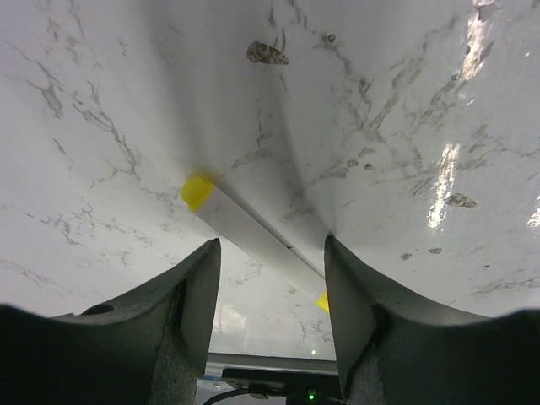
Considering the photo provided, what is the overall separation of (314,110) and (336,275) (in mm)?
55

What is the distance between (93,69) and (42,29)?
1.4 cm

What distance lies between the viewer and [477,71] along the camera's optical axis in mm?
82

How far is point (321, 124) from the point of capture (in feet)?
0.33

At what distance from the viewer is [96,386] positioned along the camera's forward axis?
5.2cm

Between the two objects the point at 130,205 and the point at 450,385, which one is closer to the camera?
the point at 450,385

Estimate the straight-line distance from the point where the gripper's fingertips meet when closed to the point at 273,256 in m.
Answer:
0.007

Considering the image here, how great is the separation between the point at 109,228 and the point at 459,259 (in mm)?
166

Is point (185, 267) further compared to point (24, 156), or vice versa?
point (24, 156)

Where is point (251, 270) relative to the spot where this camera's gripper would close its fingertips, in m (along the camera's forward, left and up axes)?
(0.030, 0.011, -0.017)

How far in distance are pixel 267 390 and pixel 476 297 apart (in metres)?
0.28

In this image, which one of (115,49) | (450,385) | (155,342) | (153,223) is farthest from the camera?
(153,223)

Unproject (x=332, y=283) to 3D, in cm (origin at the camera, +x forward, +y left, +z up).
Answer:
(12.1, -2.1, -2.9)

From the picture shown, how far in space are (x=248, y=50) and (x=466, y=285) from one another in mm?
152

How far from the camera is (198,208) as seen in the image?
121mm

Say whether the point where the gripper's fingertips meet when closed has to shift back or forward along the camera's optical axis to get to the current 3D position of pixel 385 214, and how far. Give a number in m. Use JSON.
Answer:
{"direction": "back", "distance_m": 0.020}

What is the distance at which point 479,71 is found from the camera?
82 mm

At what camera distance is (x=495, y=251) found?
13.9cm

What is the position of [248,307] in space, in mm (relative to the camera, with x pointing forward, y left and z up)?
(220, 18, -69)

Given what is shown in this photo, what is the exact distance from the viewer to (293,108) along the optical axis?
0.318 feet

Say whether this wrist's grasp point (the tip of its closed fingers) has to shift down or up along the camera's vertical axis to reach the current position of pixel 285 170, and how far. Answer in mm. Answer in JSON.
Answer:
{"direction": "up", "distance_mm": 30}

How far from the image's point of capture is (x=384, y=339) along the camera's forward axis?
0.208 ft

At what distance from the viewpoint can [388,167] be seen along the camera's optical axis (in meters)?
0.11

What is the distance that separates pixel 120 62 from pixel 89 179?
0.06 m

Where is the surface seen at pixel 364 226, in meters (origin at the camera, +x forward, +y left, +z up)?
(0.136, -0.037, -0.009)

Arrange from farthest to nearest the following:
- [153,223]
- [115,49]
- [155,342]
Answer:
[153,223]
[115,49]
[155,342]

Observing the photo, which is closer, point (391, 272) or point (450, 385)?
point (450, 385)
